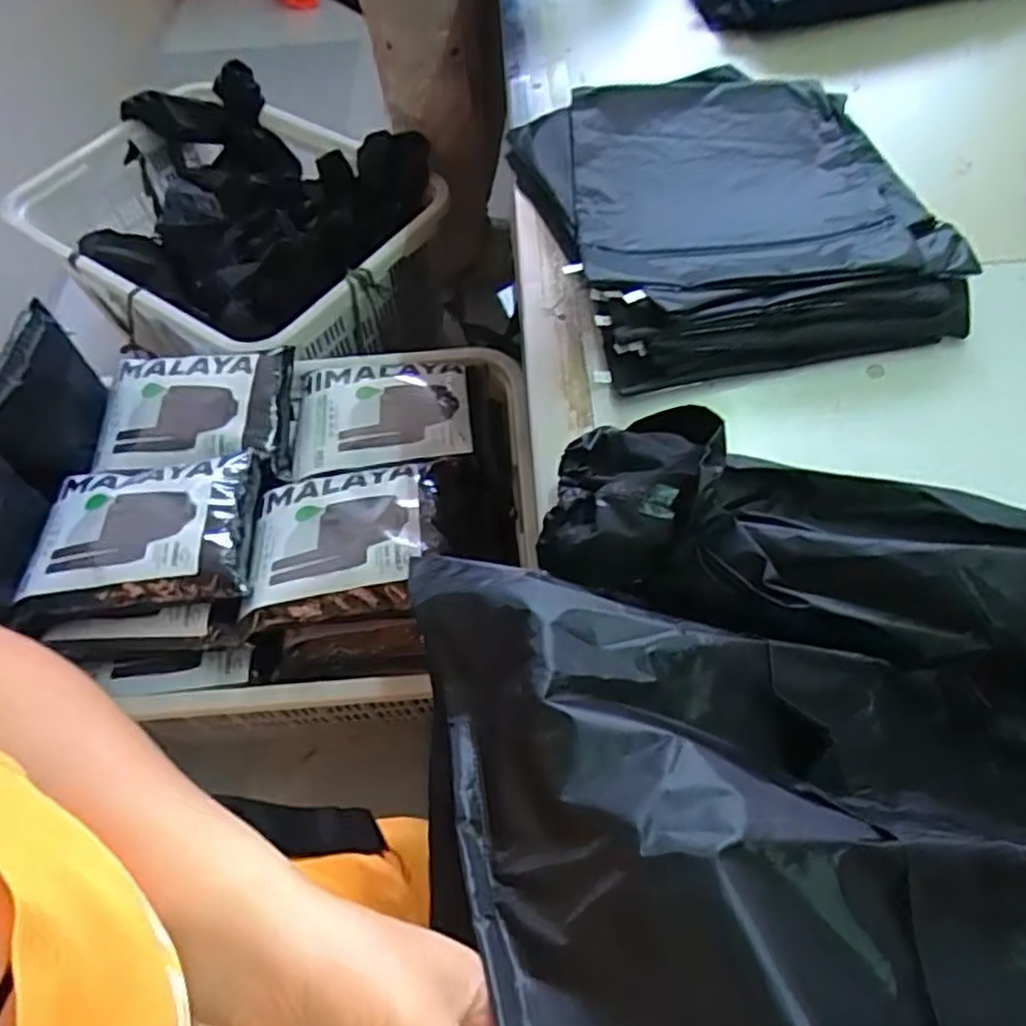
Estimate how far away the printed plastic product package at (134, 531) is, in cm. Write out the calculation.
Edge pixels: (8, 622), (255, 456)
Physical span ≈ 40.2 cm
Span in pixels = √((255 − 8)² + (622 − 456)²) = 298 px
Focal length ≈ 700 px
Depth = focal length × physical span / span in pixels = 700 × 40.2 / 298 = 94.4 cm
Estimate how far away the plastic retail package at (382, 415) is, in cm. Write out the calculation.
Edge pixels: (294, 425), (469, 409)
Physical span ≈ 27.4 cm
Span in pixels = √((469 − 294)² + (425 − 409)²) = 176 px
Depth = focal length × physical span / span in pixels = 700 × 27.4 / 176 = 109.0 cm
